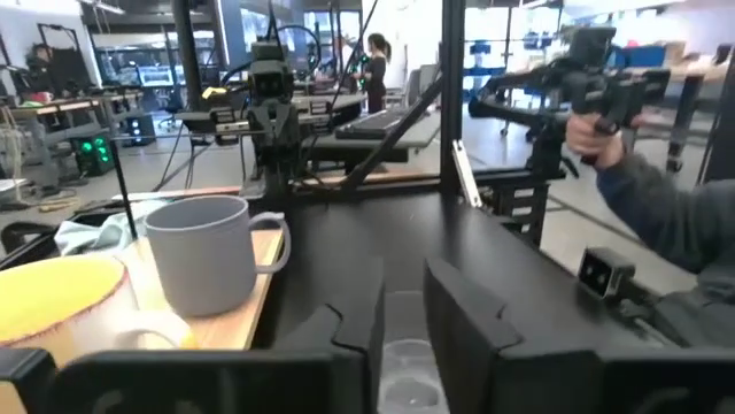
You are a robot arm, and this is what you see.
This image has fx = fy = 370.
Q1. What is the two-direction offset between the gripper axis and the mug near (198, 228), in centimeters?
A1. You'd move 15.1 centimeters left and 6.1 centimeters down.

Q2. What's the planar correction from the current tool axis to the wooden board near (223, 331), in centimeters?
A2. Shift 13.8 centimeters left and 15.1 centimeters down.

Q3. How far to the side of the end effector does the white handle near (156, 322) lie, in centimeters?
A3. 12.6 centimeters left, approximately.

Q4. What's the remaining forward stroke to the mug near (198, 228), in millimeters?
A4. Approximately 181 millimeters.

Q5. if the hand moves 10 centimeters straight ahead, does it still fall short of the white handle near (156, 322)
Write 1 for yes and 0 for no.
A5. 0

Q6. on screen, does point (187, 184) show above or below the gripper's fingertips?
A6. In the camera image, point (187, 184) is above the gripper's fingertips.

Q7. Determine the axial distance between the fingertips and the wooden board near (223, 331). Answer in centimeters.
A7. That'd be 16.7 centimeters.

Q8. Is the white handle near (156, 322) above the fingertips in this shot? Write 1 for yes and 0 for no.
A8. 0.

